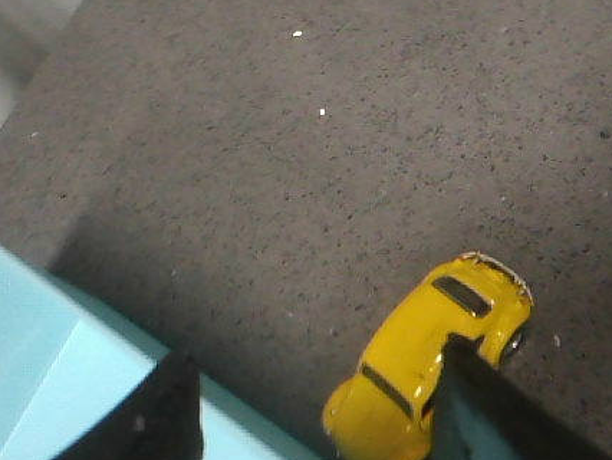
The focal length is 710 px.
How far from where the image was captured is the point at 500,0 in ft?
1.254

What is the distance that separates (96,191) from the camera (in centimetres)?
45.7

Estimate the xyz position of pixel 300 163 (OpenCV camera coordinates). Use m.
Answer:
(-0.003, -0.038, 0.397)

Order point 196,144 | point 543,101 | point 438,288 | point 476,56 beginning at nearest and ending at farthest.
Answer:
point 438,288 < point 543,101 < point 476,56 < point 196,144

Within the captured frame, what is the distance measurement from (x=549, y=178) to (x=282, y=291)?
0.470 ft

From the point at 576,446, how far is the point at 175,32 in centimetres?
44.6

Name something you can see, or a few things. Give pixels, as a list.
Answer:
- car (431,365)

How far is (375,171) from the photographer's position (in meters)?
0.374

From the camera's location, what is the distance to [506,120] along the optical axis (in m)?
0.353

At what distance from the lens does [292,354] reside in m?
0.353

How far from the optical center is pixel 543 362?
0.301 m

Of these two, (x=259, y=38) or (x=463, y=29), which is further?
(x=259, y=38)

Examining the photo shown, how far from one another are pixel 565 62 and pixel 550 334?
0.138 m

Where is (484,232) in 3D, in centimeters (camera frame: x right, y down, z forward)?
(8.5, 0.1, 33.5)

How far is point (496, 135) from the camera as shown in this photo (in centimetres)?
35.2

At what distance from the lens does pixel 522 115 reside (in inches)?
13.78

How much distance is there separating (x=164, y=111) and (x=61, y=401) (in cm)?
18.9

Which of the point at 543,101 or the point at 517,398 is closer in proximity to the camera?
the point at 517,398
